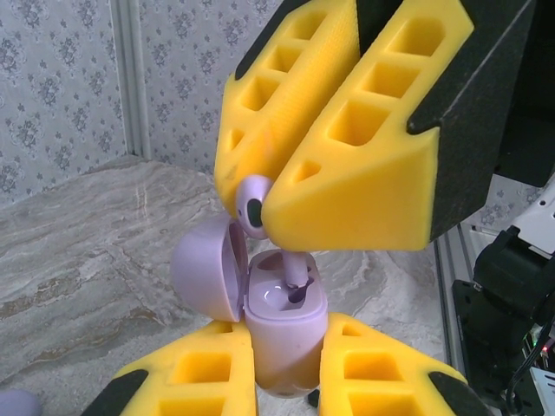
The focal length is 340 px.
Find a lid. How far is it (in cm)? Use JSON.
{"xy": [209, 264], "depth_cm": 7.4}
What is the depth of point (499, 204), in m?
0.642
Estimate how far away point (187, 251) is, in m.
0.076
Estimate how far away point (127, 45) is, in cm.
74.2
